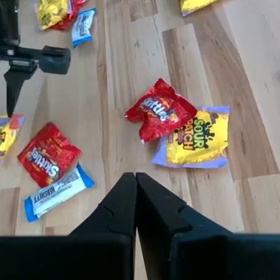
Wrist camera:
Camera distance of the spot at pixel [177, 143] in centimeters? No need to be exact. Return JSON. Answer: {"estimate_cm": 29}
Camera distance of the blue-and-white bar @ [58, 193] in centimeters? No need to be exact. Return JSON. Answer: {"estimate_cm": 29}
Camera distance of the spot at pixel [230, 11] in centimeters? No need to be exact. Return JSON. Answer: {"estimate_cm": 36}
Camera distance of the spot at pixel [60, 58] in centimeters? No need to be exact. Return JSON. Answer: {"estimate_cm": 28}
